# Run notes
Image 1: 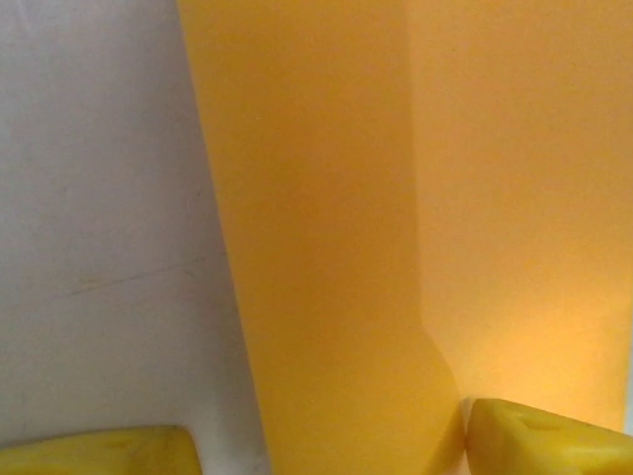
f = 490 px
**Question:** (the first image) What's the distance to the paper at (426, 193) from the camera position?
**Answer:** Looks like 0.089 meters.

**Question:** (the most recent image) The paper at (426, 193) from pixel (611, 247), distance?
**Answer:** roughly 0.048 meters

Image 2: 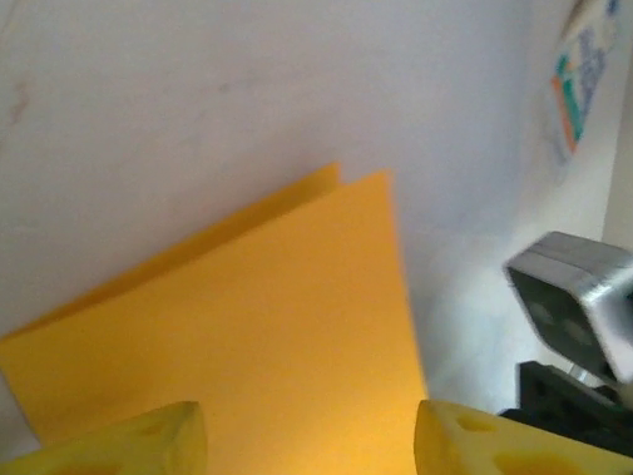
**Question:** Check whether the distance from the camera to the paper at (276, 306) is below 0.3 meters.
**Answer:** yes

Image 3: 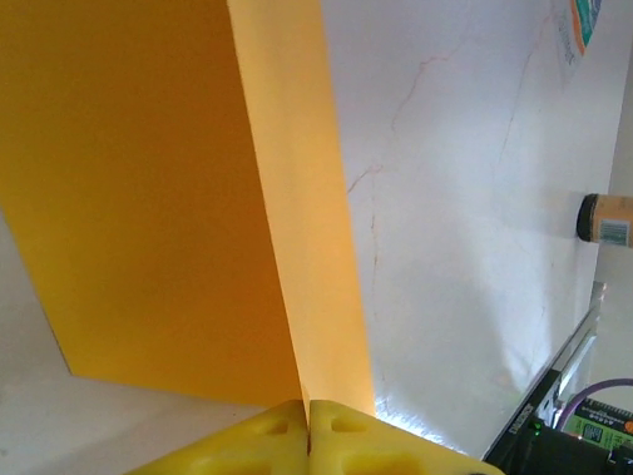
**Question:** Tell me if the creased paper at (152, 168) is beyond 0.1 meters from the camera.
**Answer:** no

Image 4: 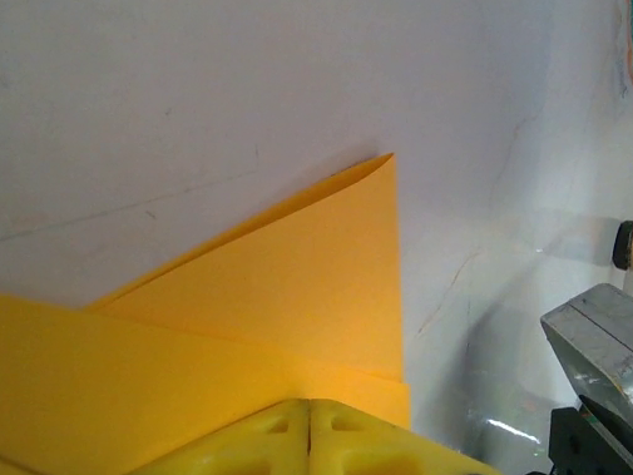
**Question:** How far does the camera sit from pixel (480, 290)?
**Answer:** 0.172 meters, roughly.

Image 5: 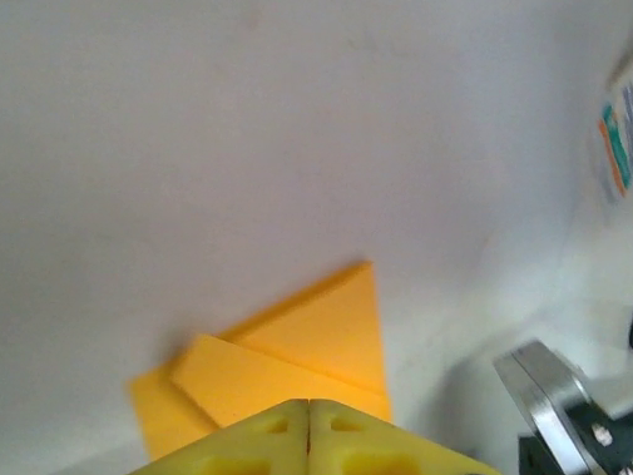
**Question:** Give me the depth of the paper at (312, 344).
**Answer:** Looks like 0.172 meters.

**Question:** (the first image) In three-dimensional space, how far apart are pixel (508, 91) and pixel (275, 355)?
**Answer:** Approximately 0.063 meters.

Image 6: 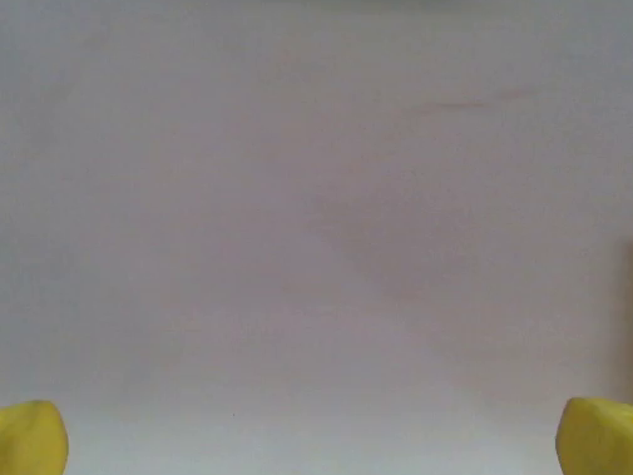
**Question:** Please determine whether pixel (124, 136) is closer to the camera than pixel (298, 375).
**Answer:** no

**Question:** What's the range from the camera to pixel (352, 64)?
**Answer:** Estimated at 0.290 meters.

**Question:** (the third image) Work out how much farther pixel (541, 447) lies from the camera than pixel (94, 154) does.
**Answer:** The gap is 0.310 meters.

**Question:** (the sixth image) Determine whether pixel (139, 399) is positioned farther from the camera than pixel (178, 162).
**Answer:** no

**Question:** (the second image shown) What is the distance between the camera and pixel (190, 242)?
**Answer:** 0.110 meters from the camera.

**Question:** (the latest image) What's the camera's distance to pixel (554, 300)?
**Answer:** About 0.225 meters.

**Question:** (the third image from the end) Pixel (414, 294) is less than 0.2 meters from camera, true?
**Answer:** yes

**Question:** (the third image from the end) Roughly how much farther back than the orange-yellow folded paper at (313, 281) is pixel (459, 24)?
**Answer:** Estimated 0.031 meters.

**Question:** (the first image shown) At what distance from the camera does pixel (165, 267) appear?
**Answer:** About 0.078 meters.

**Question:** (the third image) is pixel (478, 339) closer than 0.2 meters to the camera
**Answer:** no

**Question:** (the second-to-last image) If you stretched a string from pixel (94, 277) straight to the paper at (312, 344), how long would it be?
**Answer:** Estimated: 0.081 meters.

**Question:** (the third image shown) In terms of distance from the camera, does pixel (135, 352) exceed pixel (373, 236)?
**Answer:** no

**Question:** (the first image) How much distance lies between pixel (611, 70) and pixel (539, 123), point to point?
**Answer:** 0.018 meters or so.

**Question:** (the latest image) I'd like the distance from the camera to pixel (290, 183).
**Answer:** Estimated at 0.262 meters.

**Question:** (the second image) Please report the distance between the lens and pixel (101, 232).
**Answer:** Around 0.093 meters.

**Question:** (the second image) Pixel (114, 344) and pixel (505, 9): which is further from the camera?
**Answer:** Pixel (505, 9) is further away.

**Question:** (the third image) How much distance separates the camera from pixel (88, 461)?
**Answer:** Around 0.110 meters.

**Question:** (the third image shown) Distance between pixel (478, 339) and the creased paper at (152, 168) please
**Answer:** About 0.269 meters.

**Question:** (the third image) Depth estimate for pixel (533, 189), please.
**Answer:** 0.327 meters or so.

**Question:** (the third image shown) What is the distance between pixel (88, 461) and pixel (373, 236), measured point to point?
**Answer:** That's roughly 0.118 meters.

